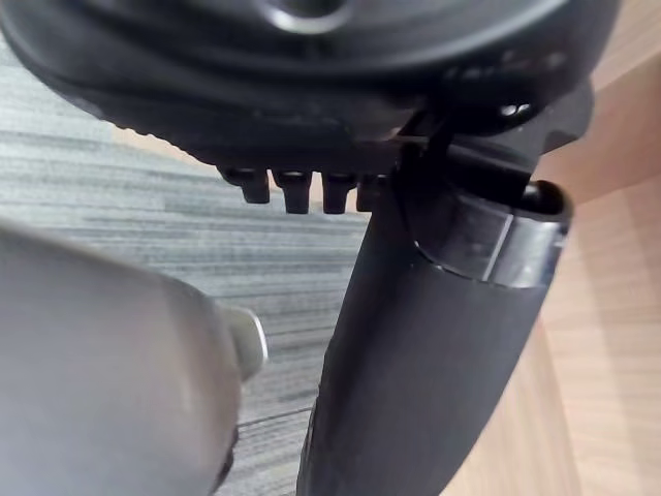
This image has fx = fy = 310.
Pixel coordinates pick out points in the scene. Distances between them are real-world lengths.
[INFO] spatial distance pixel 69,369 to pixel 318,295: 47 cm
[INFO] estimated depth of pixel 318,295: 55 cm
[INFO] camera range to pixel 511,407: 59 cm
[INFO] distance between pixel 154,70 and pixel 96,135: 56 cm
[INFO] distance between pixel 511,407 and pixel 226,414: 64 cm
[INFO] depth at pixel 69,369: 8 cm
